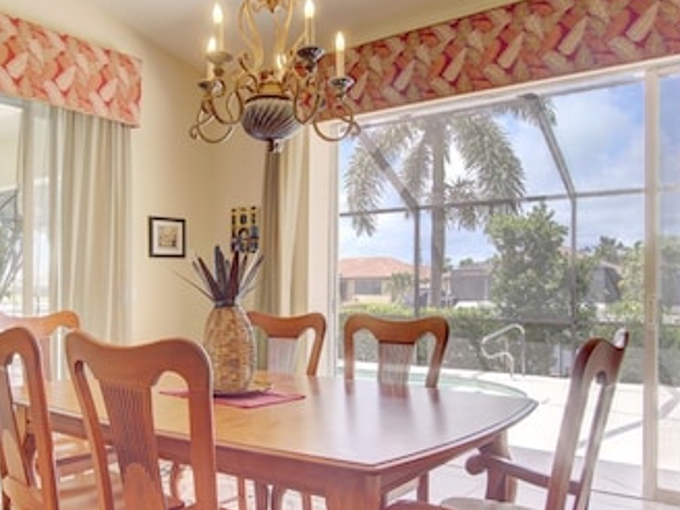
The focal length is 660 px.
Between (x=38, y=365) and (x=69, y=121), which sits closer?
(x=38, y=365)

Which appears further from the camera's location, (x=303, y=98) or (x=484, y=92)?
(x=484, y=92)

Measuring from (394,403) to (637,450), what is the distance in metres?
2.40

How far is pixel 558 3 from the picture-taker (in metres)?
3.64

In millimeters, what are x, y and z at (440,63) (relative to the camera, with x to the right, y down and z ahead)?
(559, -1099, 3975)

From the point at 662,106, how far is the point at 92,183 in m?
3.30

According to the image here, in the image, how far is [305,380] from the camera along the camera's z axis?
103 inches

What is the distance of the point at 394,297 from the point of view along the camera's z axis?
4.65 metres

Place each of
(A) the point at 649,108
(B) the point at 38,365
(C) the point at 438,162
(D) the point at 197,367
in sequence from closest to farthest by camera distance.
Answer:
(D) the point at 197,367, (B) the point at 38,365, (A) the point at 649,108, (C) the point at 438,162

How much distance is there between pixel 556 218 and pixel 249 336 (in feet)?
8.52

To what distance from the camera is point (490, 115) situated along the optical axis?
4419mm

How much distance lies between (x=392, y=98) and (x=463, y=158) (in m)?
0.71

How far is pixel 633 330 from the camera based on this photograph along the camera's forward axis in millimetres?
3816

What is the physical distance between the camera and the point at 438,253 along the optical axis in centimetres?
455

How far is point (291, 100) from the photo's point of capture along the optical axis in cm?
220

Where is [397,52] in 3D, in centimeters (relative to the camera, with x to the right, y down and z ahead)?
(32, -122, 414)

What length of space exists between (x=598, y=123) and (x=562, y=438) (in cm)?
301

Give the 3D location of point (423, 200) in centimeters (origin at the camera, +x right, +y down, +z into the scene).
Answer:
(55, -37, 463)

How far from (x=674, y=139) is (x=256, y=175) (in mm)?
2606

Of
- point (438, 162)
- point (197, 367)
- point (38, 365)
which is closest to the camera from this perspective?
point (197, 367)

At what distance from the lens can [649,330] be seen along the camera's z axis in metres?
3.68

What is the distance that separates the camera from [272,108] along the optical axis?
7.14ft

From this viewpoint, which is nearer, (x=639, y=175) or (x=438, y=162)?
(x=639, y=175)
